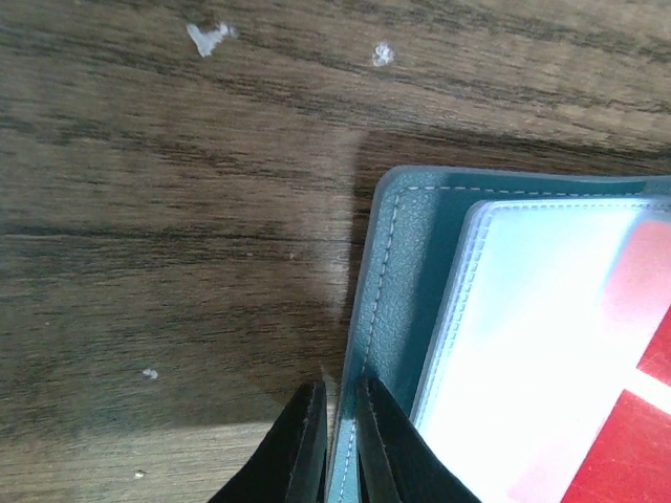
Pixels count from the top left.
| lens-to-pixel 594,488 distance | 0.115m |
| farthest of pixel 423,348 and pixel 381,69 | pixel 423,348 |
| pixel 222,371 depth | 0.086m |
